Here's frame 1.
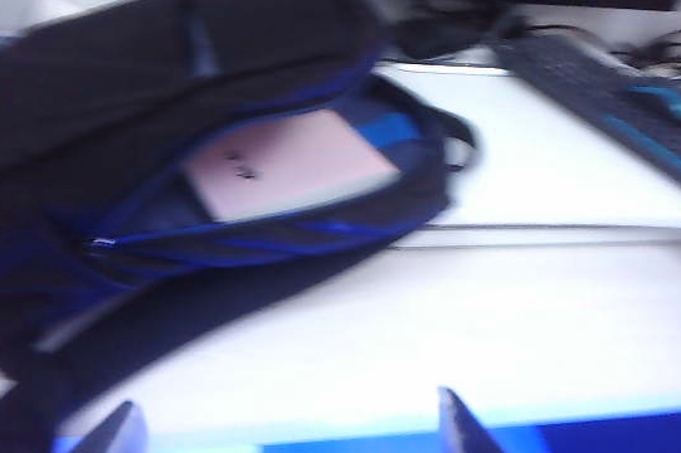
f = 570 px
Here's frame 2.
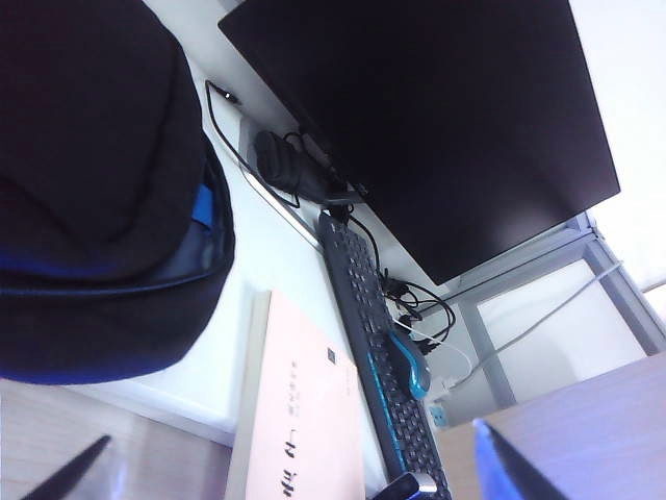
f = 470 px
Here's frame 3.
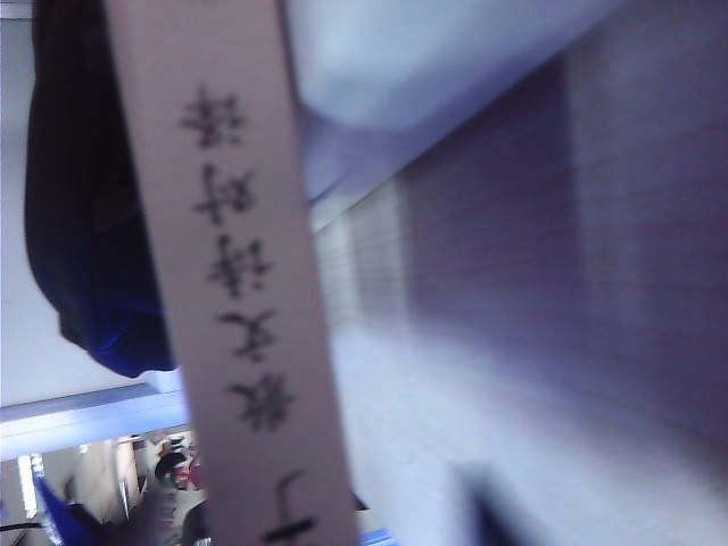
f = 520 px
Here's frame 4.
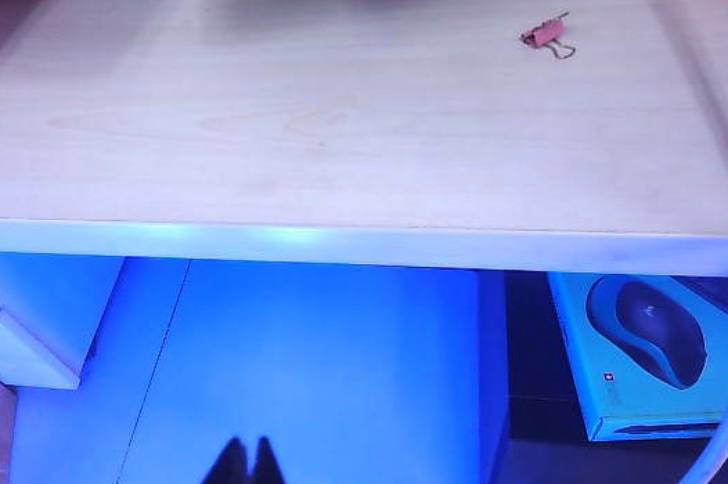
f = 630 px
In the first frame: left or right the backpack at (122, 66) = left
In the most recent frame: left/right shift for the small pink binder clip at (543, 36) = right: 108mm
